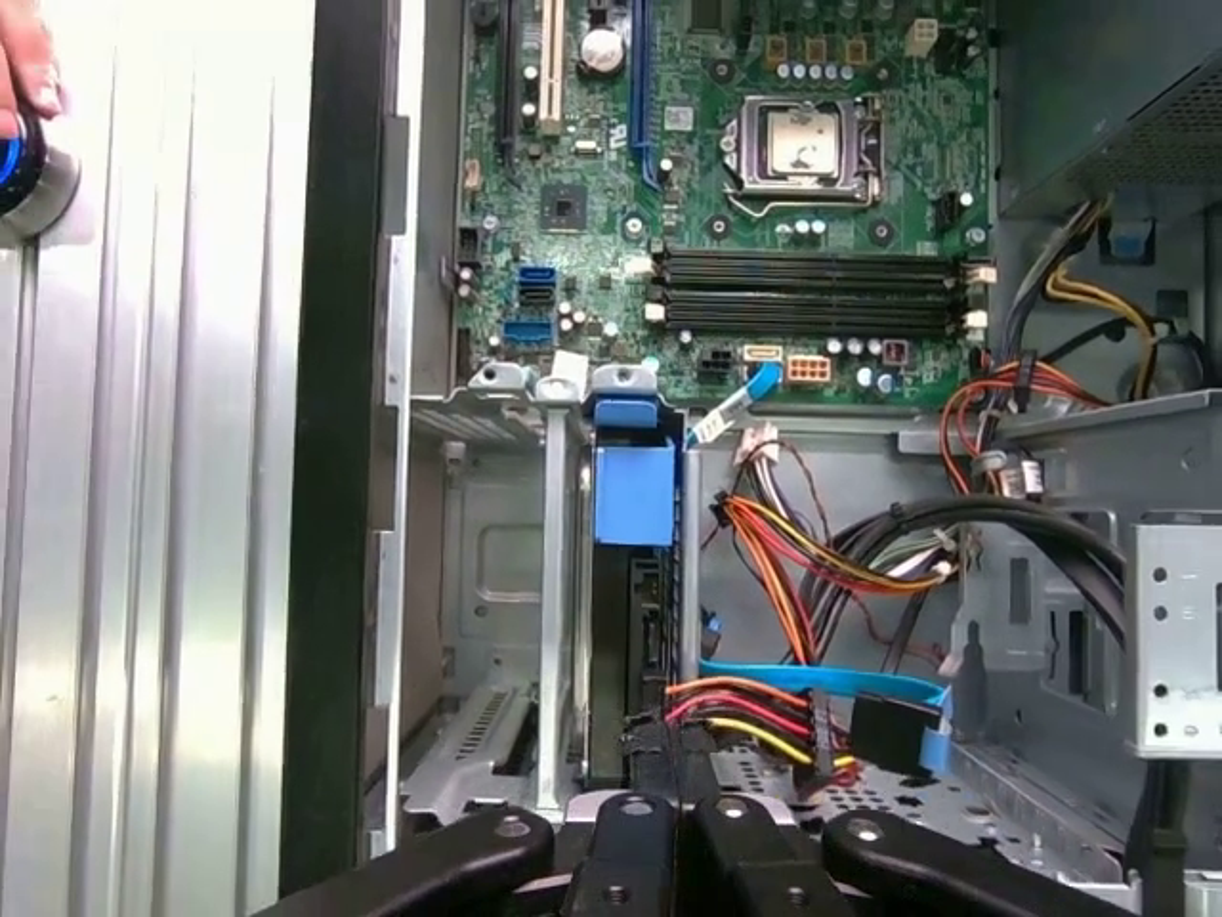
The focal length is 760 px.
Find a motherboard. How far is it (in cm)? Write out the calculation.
Pixel: (715, 190)
Edge pixels: (461, 203), (988, 203)
Size in the image = 988 - 461 = 527 px
True size ≈ 24.7 cm
Depth = focal length × true size / size in the image = 760 × 24.7 / 527 = 35.6 cm
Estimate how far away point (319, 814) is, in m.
0.18
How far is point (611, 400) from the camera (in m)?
0.20
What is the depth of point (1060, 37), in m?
0.31
